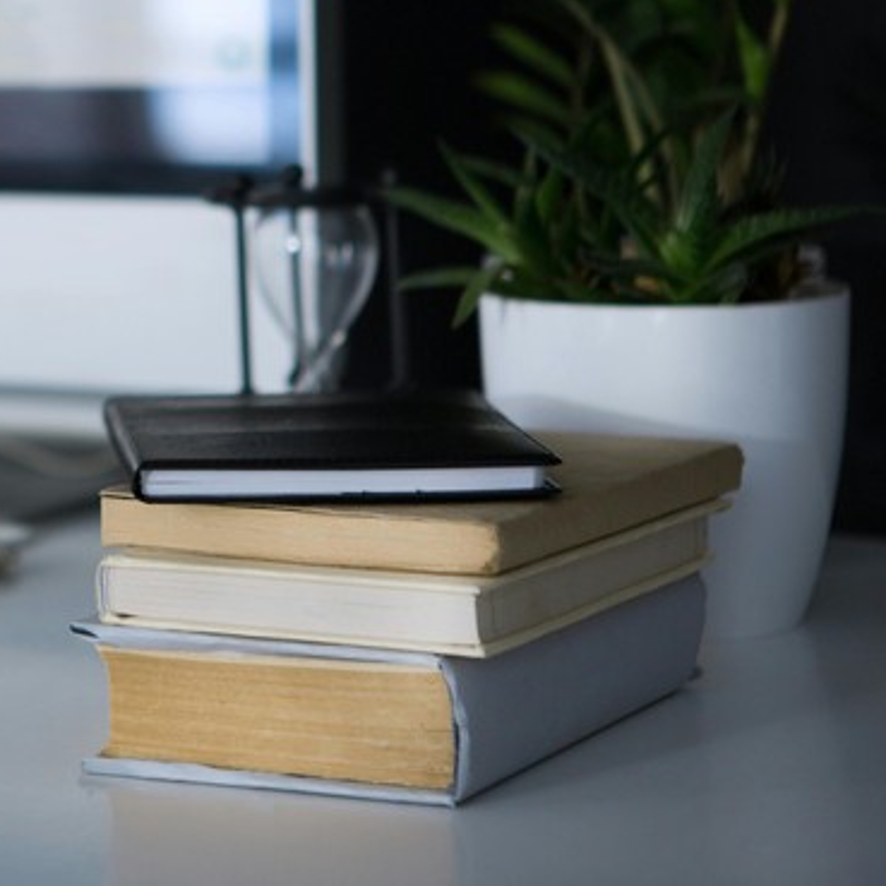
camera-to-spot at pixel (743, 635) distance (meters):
1.43
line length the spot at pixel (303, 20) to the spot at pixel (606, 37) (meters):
0.17
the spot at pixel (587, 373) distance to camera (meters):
1.42
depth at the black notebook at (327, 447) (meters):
1.24
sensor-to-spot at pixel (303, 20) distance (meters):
1.64
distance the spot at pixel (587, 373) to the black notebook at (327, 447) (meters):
0.21
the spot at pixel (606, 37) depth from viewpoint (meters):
1.52
